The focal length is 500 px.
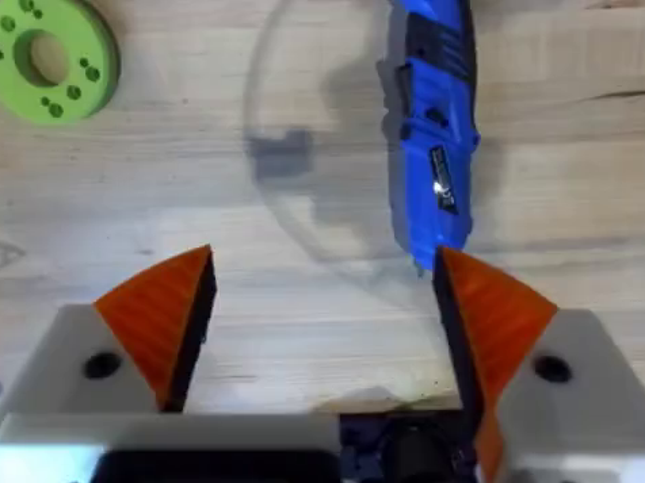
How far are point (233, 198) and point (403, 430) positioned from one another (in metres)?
0.255

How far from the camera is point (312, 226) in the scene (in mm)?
397

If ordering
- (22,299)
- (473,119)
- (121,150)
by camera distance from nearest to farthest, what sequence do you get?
(473,119) → (121,150) → (22,299)

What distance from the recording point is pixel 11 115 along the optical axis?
1.191 feet

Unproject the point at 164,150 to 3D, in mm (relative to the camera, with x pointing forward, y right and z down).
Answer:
(374, -120, -69)

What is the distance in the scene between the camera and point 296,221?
0.395 m

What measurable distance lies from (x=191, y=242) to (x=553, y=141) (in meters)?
0.292

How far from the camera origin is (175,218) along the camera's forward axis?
393 millimetres

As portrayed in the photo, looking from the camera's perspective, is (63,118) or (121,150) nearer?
(63,118)

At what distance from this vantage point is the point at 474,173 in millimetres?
383

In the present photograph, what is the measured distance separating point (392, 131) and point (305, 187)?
78 mm

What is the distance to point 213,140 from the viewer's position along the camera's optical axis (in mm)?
372

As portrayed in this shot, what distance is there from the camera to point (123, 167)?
378mm

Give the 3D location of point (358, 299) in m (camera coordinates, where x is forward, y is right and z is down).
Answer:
(0.420, 0.030, 0.049)

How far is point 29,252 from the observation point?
401mm

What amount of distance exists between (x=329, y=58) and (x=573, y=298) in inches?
11.11

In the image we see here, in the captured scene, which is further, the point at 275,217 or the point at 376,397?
the point at 376,397

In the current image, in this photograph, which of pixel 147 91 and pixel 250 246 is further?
pixel 250 246

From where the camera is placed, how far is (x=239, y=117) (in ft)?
1.201

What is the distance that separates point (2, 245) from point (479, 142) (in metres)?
0.381

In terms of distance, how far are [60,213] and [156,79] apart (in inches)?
5.29

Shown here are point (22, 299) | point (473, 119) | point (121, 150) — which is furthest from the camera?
point (22, 299)

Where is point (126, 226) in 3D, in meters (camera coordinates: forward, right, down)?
(0.395, -0.157, -0.012)
